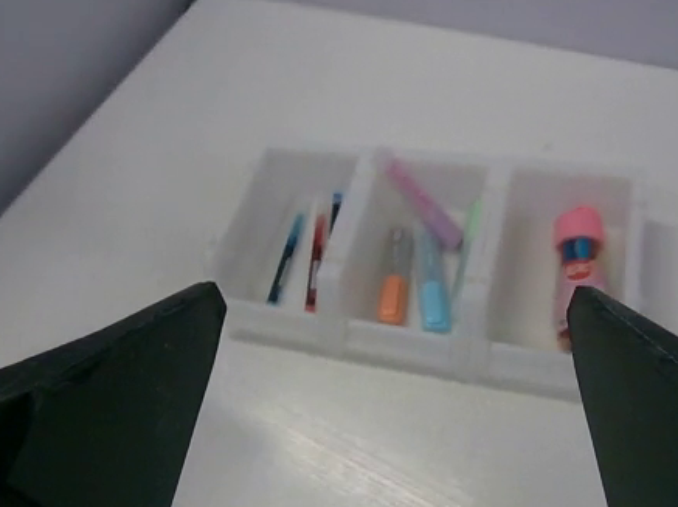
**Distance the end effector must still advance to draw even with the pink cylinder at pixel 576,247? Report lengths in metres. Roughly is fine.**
The forward offset of the pink cylinder at pixel 576,247 from the gripper's fingertips along the gripper's pointing direction is 0.23 metres.

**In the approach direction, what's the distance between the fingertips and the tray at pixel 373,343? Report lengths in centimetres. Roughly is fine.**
The tray at pixel 373,343 lies ahead of the gripper tips, along the gripper axis, by 16 centimetres.

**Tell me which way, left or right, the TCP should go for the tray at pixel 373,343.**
The tray at pixel 373,343 lies to the gripper's left.

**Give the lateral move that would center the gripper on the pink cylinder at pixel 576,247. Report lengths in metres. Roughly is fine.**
Measured sideways from the fingers, the position of the pink cylinder at pixel 576,247 is 0.14 metres right.

